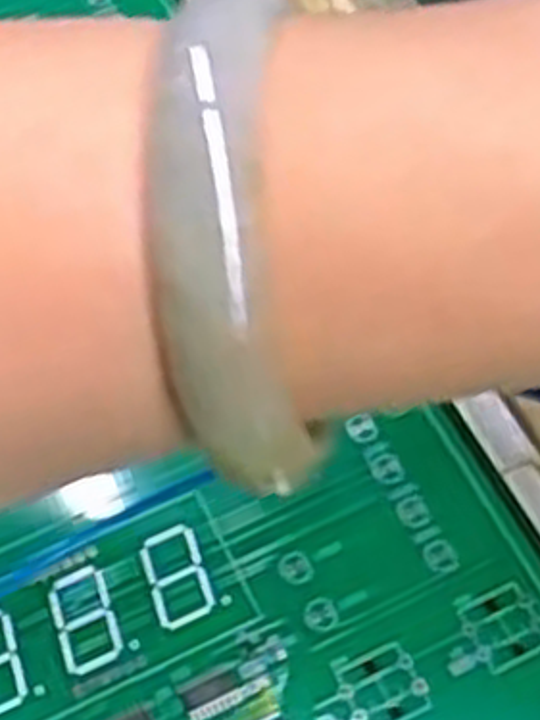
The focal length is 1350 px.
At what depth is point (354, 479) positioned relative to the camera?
27.1cm

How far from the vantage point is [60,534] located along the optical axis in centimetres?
26.3

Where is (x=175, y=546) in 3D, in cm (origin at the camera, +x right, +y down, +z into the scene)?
(-1.8, 3.5, 26.3)

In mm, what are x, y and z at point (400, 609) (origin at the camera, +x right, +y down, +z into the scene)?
(24, 46, 260)

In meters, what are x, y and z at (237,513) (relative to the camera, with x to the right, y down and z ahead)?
(-0.007, 0.030, 0.267)

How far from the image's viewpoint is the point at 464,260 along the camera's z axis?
0.516ft

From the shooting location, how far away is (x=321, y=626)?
0.257m

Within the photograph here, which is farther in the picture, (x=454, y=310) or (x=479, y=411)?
(x=479, y=411)

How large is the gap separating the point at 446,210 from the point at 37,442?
0.059 m

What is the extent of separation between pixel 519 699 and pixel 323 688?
0.116ft

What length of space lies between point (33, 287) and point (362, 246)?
0.039 metres

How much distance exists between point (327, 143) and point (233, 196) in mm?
15

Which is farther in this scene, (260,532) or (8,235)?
(260,532)

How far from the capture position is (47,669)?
251 mm

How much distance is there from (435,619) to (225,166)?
5.31 inches

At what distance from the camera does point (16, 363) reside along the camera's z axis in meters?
0.163

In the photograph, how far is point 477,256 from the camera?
0.516 feet

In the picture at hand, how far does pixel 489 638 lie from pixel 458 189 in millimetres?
125

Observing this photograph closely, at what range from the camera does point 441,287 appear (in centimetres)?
15.8

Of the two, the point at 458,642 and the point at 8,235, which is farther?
the point at 458,642

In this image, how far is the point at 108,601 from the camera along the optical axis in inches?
10.10
